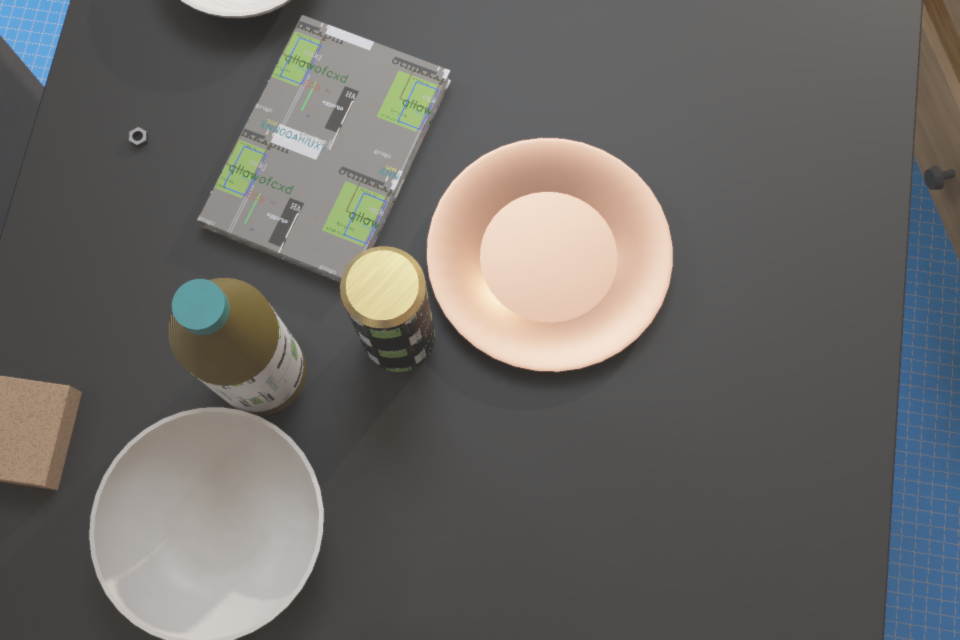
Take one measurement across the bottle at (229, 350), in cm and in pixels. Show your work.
Actual size ~ 6.2 cm
Endpoints: (200, 380), (272, 308)
Apparent size = sqrt((272 - 200)**2 + (380 - 308)**2) = 102 px
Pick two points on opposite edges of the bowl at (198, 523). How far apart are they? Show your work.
Actual size ~ 15.3 cm
Endpoints: (90, 523), (322, 523)
Apparent size = 322 - 90 = 232 px
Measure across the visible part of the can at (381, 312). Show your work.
Actual size ~ 4.9 cm
Endpoints: (354, 325), (427, 292)
Apparent size = sqrt((427 - 354)**2 + (325 - 292)**2) = 80 px
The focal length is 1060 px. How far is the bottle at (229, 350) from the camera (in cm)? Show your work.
Distance = focal length * actual size / apparent size = 1060 * 6.2 / 102 = 64.4 cm
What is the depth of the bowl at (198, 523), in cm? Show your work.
Distance = focal length * actual size / apparent size = 1060 * 15.3 / 232 = 69.9 cm
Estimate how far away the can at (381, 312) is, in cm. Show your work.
Distance = focal length * actual size / apparent size = 1060 * 4.9 / 80 = 64.9 cm
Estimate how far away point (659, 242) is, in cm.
78.8
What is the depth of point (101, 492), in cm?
71.1
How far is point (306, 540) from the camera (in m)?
0.72
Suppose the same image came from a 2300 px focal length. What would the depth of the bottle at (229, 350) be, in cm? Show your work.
Distance = focal length * actual size / apparent size = 2300 * 6.2 / 102 = 139.8 cm
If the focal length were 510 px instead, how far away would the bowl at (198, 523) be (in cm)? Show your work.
Distance = focal length * actual size / apparent size = 510 * 15.3 / 232 = 33.6 cm
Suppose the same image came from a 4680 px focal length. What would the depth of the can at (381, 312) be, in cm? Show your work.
Distance = focal length * actual size / apparent size = 4680 * 4.9 / 80 = 286.6 cm
